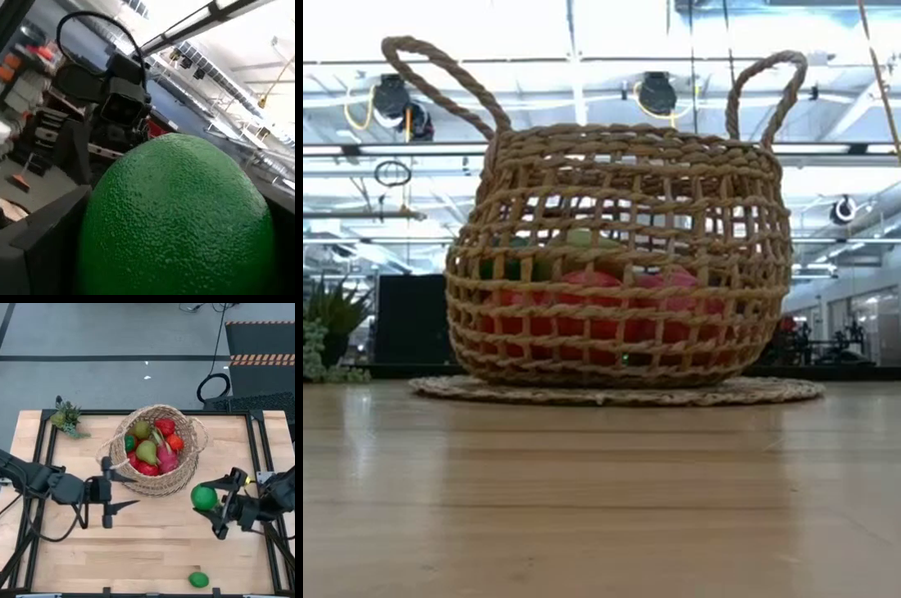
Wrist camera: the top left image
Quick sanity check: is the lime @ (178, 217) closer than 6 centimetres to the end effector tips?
yep
